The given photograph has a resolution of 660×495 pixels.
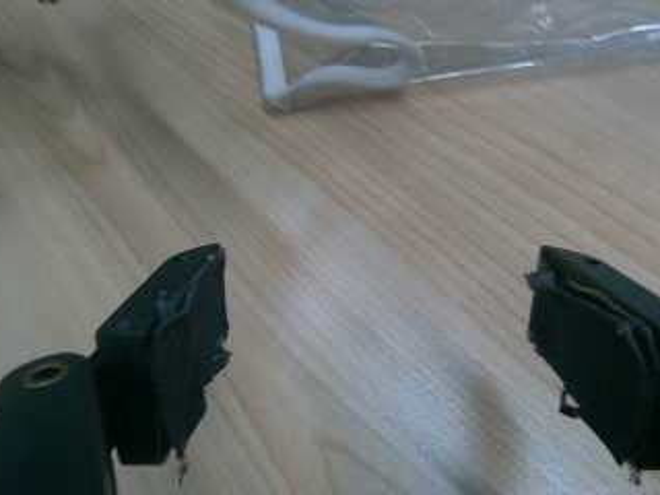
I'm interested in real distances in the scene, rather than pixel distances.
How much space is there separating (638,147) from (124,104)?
21.6 cm

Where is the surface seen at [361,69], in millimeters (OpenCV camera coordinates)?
(13, -73, 182)

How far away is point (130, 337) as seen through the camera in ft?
0.214

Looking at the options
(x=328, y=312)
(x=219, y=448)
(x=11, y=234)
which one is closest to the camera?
(x=219, y=448)

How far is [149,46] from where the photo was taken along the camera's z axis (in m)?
0.231

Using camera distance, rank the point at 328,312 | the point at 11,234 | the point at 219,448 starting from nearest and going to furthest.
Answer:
the point at 219,448
the point at 328,312
the point at 11,234

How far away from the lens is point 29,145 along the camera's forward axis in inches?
7.55

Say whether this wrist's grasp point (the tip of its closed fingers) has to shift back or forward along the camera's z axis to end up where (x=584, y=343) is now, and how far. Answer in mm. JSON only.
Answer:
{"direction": "back", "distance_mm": 34}

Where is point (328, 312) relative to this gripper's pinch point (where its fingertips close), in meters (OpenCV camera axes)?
(-0.011, 0.011, 0.024)

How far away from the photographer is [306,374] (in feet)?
0.411

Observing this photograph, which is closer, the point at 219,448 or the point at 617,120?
the point at 219,448

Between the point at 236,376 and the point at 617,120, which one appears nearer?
the point at 236,376

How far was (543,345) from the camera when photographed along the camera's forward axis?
0.299ft

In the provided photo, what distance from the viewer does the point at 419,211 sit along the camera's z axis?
157mm

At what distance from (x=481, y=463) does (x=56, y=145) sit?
7.81 inches

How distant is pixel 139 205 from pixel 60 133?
64 millimetres

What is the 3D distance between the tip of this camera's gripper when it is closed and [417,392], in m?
0.034

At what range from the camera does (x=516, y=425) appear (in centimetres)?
11.3

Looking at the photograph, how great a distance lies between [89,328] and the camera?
0.452ft

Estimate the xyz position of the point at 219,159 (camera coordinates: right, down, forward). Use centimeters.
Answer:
(-4.4, -3.5, 17.8)

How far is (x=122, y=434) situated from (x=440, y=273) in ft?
0.330

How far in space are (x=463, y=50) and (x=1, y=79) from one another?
226mm

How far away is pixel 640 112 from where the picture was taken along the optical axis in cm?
18.0

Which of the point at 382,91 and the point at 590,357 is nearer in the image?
the point at 590,357

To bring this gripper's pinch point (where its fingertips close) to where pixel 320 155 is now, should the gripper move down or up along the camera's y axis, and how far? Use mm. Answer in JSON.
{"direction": "up", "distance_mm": 45}

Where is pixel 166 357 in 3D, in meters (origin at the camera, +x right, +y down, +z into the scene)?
(-0.025, 0.017, 0.069)

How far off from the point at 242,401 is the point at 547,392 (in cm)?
8.2
